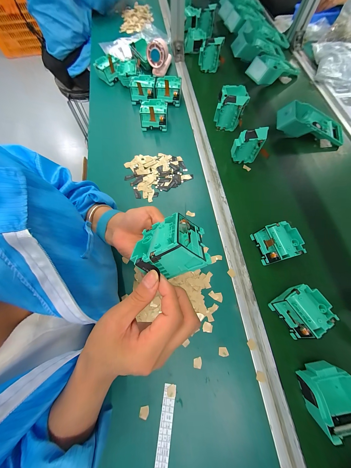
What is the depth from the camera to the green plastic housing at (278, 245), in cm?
36.1
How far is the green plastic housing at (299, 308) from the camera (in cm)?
31.2
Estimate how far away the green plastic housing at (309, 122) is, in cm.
47.2
